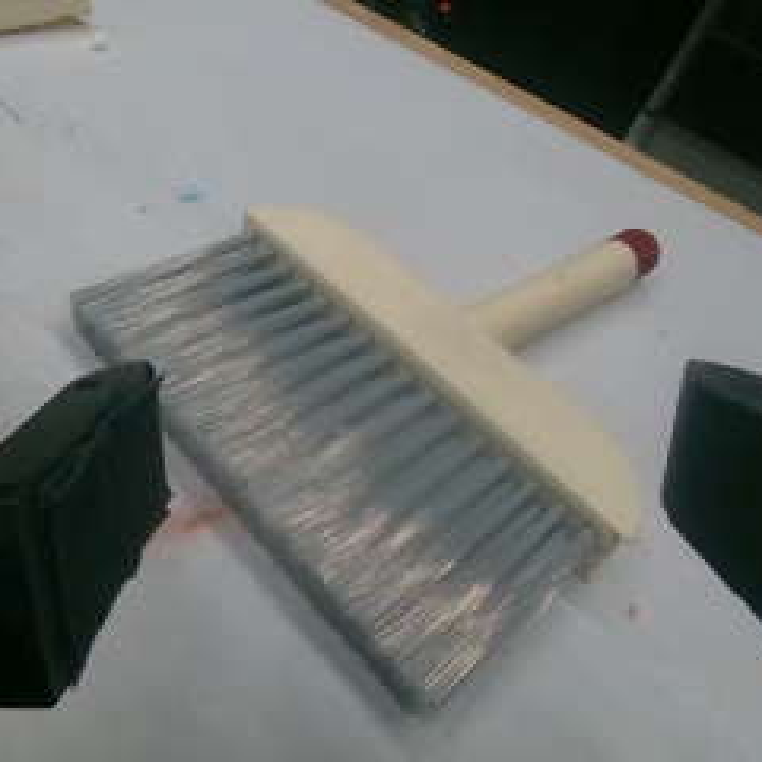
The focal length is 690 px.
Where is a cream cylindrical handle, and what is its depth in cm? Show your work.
Position in the image: (531, 306)
Edges: (555, 267), (578, 313)
Apparent size = √((578 - 555)² + (313 - 267)²) = 51 px
Actual size ≈ 2.0 cm
Depth = focal length × actual size / apparent size = 690 × 2.0 / 51 = 27.1 cm
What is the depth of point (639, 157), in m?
0.51
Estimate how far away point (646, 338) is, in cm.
29.4
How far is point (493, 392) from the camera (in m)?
0.20
